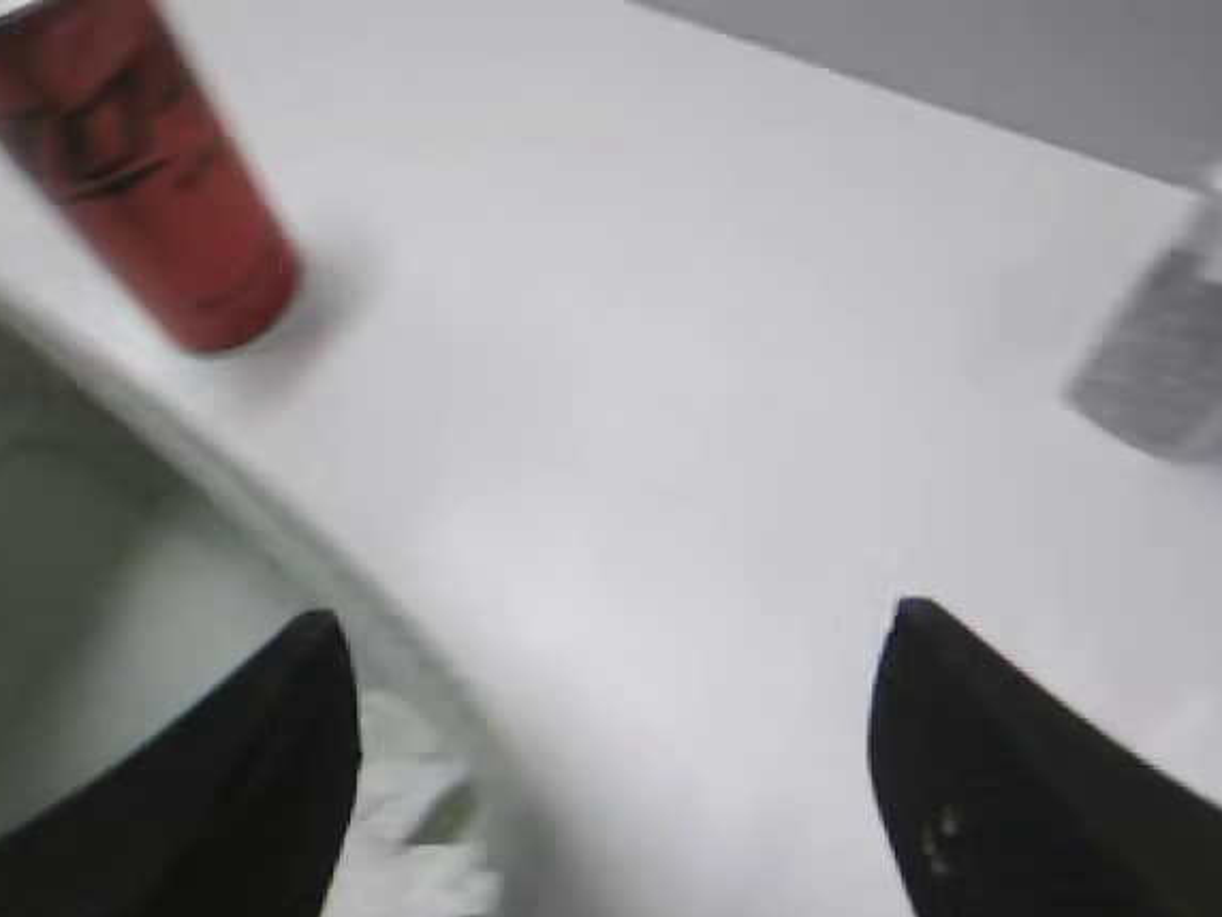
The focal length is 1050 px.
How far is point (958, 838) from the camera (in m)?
0.10
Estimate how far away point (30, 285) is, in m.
0.39
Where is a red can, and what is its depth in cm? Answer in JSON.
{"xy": [146, 172], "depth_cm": 25.7}
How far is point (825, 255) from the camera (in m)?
0.34
